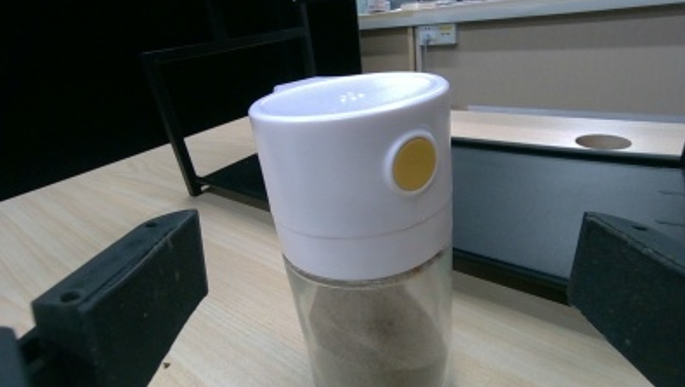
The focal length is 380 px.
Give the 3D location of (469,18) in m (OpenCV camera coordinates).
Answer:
(0.485, -0.672, 1.434)

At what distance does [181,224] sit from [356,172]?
4.3cm

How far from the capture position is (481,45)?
147.1 cm

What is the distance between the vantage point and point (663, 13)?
112.9cm

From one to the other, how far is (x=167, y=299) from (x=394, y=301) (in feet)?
0.221

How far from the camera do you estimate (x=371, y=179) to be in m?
0.097

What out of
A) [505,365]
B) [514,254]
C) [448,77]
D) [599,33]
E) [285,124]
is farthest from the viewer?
[448,77]

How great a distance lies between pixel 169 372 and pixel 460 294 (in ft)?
0.526

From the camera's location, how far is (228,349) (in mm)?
197

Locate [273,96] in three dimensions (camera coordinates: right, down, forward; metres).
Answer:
(-0.022, -0.031, 0.122)

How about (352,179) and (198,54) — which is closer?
(352,179)

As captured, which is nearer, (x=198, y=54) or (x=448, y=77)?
(x=198, y=54)

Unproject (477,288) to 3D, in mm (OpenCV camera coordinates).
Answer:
(78, 55, 216)

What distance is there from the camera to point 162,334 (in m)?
0.074

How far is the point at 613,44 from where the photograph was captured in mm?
1230

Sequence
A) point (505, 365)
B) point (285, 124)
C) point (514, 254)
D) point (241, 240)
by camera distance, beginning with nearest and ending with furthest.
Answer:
point (285, 124) < point (505, 365) < point (514, 254) < point (241, 240)

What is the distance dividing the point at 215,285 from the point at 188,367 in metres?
0.063

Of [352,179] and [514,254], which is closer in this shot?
[352,179]

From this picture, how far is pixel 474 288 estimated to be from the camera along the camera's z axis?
217 millimetres

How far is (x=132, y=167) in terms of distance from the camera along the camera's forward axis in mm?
489

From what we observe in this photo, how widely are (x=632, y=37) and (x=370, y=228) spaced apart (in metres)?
1.521

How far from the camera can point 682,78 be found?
1.163 metres

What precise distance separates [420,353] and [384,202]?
65mm
